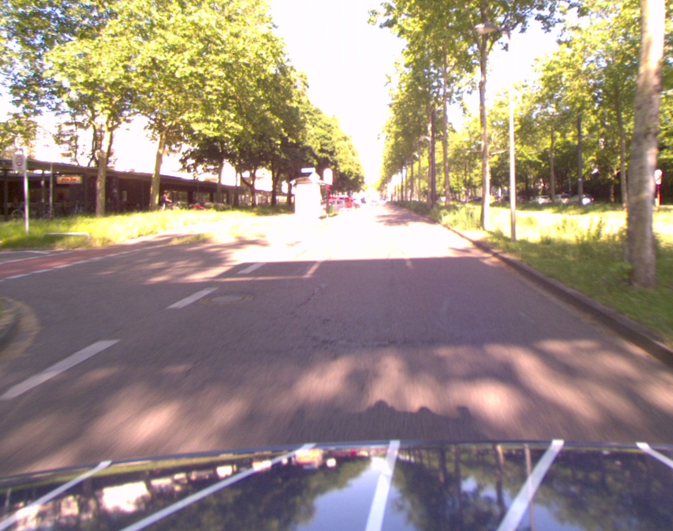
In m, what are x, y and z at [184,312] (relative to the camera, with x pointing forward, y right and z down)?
(7.70, -2.20, 0.64)

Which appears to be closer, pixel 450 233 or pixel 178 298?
pixel 178 298

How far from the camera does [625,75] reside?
25802mm

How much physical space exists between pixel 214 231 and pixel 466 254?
13.4 meters

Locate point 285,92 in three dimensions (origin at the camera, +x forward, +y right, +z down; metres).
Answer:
(31.70, -3.30, -11.65)

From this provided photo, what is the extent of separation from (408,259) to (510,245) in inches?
104

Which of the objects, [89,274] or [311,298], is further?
[89,274]

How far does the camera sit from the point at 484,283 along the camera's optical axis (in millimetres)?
8564

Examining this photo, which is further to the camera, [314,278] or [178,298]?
[314,278]

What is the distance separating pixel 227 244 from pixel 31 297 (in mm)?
8903

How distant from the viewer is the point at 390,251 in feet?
46.0

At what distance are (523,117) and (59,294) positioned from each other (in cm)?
4356

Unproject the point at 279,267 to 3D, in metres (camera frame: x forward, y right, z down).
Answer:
(11.72, -1.25, 0.00)

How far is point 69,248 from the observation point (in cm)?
1795

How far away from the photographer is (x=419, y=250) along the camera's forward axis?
546 inches

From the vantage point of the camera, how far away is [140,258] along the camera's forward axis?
14558mm

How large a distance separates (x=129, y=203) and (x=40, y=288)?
3760 cm

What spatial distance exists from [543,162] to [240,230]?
178 feet

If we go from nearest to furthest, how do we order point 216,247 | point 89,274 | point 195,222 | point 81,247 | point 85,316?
point 85,316
point 89,274
point 216,247
point 81,247
point 195,222

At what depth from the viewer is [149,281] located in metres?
10.5

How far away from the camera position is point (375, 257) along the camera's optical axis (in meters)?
13.0

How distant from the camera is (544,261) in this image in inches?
387

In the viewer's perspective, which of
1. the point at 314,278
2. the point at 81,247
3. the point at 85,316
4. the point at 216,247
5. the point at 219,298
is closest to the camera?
the point at 85,316
